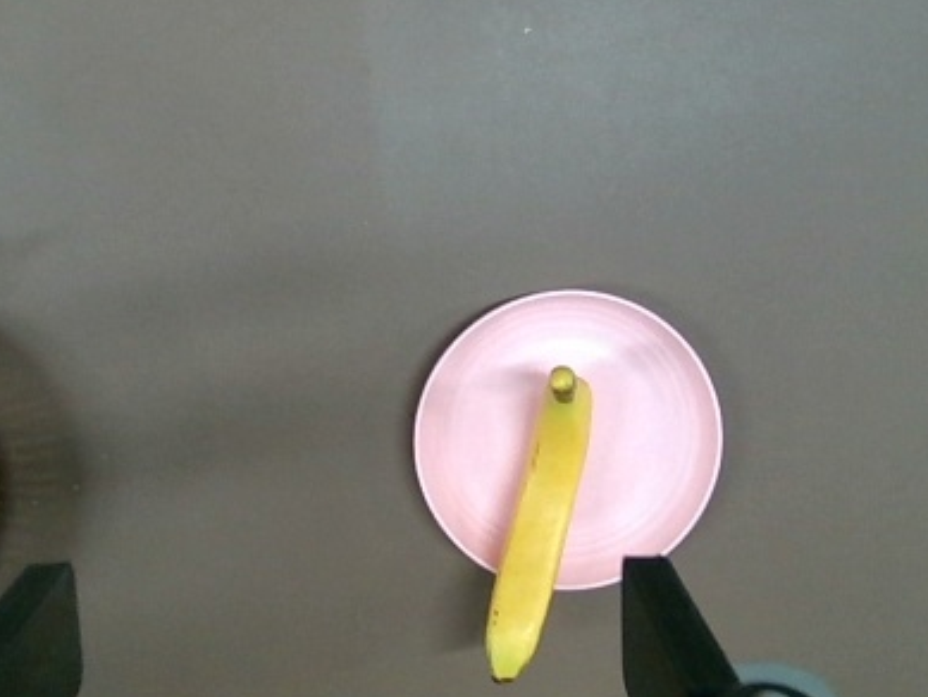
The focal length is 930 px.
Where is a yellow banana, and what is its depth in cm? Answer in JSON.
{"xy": [540, 526], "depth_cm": 56.7}
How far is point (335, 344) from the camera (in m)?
0.611
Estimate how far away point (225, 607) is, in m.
0.627
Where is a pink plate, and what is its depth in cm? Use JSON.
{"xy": [657, 423], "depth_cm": 60.5}
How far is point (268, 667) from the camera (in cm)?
63.0
